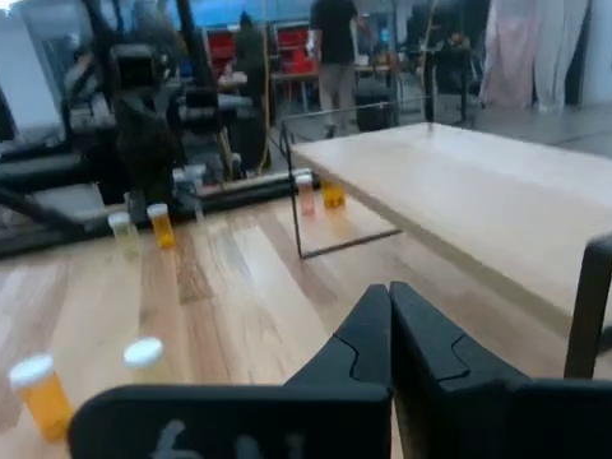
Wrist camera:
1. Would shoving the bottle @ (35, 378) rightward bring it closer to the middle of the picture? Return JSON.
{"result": "yes"}
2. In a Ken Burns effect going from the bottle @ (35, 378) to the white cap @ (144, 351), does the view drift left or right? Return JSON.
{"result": "right"}
